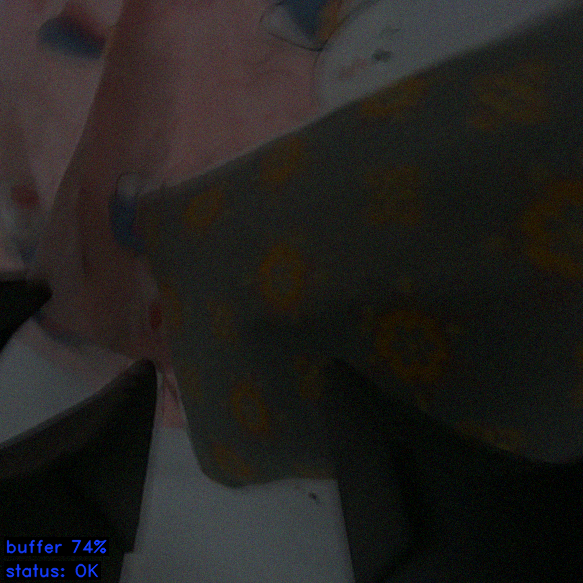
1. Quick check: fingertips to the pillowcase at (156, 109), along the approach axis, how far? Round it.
Roughly 19cm
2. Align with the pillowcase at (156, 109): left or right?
Left
